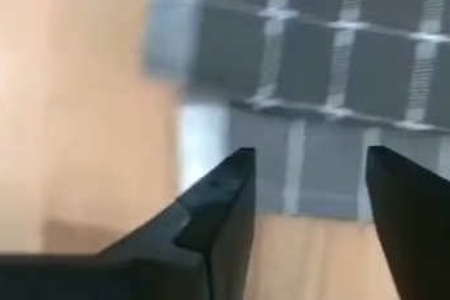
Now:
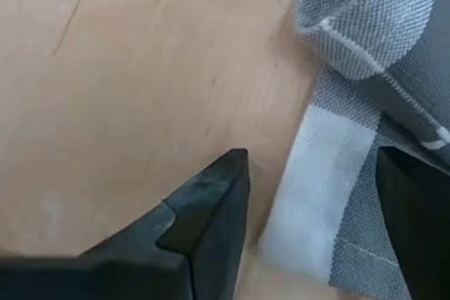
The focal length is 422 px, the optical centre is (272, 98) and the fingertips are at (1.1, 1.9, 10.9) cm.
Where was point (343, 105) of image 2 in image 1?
[194, 99]
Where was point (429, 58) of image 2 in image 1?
[213, 62]
